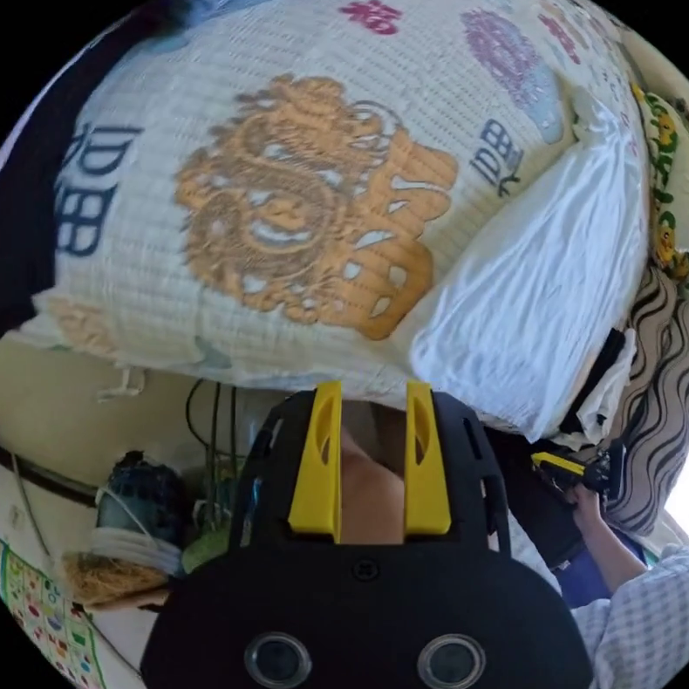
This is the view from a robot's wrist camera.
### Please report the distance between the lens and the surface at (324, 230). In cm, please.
Close to 14.6 centimeters.

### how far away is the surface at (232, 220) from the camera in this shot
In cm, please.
Close to 12.2 centimeters.

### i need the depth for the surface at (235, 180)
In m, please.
That's 0.115 meters.

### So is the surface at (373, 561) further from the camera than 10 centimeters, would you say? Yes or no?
no

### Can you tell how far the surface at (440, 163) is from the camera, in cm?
14.9 centimeters, roughly.

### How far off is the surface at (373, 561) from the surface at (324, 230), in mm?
Close to 160 millimeters.

